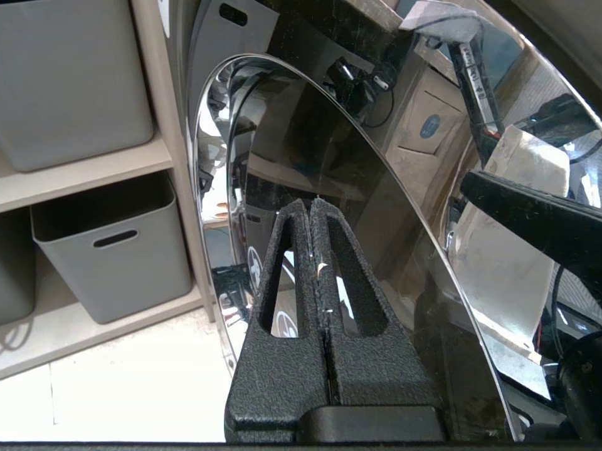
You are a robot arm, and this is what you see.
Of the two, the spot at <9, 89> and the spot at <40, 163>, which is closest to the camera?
spot at <9, 89>
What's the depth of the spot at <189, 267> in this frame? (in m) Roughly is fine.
0.92
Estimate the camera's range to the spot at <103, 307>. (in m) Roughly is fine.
0.84
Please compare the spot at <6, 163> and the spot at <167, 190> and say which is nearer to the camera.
spot at <6, 163>
